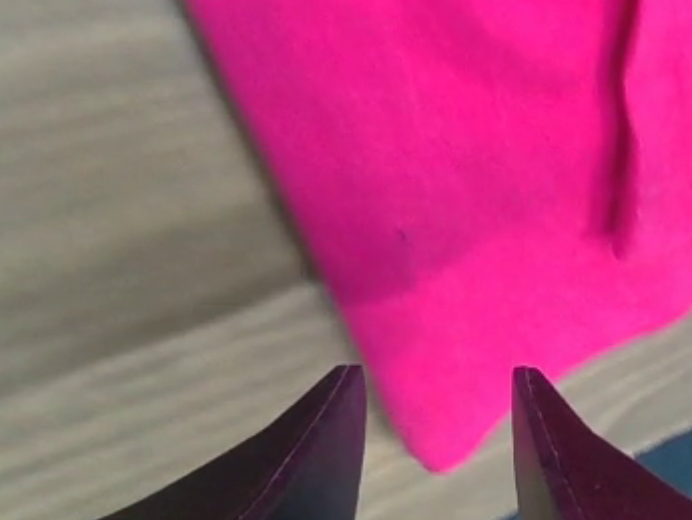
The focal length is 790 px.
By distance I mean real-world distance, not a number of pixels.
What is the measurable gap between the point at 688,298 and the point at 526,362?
0.053m

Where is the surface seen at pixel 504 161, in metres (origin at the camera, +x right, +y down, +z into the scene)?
(0.035, -0.022, 0.170)

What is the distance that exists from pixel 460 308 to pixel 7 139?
0.329ft

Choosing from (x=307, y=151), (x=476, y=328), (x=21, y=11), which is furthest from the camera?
(x=476, y=328)

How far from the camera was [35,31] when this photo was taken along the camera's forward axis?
5.07 inches

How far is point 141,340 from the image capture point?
164 mm

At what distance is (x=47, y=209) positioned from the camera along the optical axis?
0.144 meters

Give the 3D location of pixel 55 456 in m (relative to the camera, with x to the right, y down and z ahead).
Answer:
(-0.059, 0.041, 0.171)

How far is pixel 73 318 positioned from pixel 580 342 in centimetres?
12.5

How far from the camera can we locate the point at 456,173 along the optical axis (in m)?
0.167

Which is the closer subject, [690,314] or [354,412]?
[354,412]

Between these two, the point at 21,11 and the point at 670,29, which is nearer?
the point at 21,11

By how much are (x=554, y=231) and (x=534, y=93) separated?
0.037 metres

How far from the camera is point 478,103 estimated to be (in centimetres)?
16.0

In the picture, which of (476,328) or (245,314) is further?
(476,328)

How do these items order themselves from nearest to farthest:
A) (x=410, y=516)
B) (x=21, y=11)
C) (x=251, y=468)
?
(x=251, y=468), (x=21, y=11), (x=410, y=516)

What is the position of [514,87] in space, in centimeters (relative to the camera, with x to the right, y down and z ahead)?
(3.5, -3.6, 16.1)

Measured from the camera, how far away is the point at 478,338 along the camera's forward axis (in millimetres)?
193

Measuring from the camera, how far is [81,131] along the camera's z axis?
0.456 feet

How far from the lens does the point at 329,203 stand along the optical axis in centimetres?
16.0

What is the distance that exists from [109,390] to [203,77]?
0.223 ft

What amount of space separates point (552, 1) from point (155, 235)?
9.0cm

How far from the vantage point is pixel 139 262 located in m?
0.155
